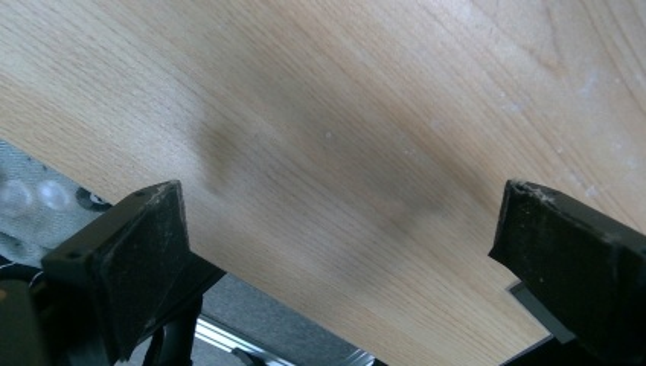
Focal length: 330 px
viewer distance to pixel [483, 159] (centimeters): 10.7
camera depth of pixel [198, 119] (centimeters): 9.9
distance between pixel [529, 145] and pixel [392, 70] (centimeters): 5.2
pixel [268, 37] depth (from camera) (centimeters): 8.9
